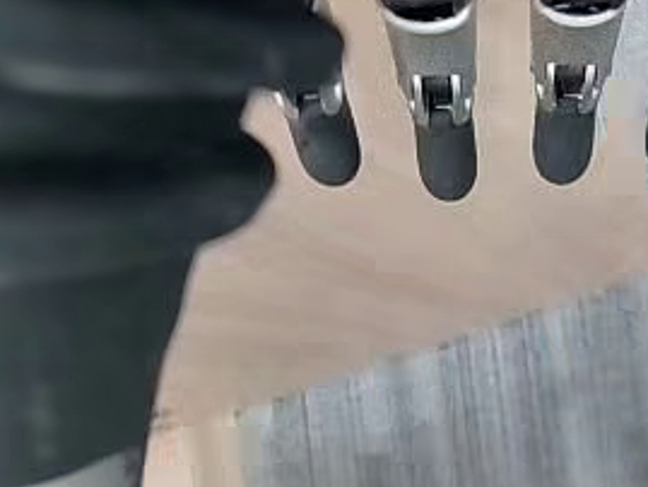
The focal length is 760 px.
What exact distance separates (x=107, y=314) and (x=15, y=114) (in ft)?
0.05

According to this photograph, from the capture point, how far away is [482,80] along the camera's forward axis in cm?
21.9

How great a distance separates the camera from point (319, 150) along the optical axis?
16.9 cm

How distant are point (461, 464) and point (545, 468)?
72mm

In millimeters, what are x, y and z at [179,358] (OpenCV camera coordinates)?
(-82, 66, 440)

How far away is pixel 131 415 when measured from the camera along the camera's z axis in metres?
0.07

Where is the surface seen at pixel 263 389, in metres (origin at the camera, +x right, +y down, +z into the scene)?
(-0.049, 0.118, 0.613)

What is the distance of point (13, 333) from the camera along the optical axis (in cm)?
5.2

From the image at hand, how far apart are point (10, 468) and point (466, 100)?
12.7cm

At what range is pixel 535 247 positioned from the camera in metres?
0.42

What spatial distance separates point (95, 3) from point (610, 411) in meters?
0.60

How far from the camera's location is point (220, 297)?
34.5cm

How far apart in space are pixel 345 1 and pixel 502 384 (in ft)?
1.62

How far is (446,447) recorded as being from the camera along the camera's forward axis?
24.73 inches

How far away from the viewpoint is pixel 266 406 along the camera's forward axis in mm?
705

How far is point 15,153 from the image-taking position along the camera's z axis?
5.0cm

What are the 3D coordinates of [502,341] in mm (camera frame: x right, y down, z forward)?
(149, 81, 620)
